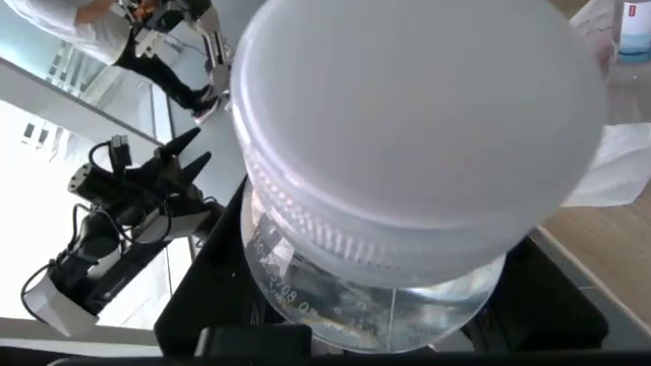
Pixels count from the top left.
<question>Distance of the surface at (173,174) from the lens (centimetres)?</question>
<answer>about 57.7cm</answer>
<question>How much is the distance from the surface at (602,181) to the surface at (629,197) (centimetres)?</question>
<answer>about 6.3cm</answer>
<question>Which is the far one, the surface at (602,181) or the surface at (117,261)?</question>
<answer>the surface at (117,261)</answer>
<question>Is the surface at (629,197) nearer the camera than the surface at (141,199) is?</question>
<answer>yes</answer>
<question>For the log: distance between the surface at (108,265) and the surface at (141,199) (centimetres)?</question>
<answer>about 13.9cm</answer>
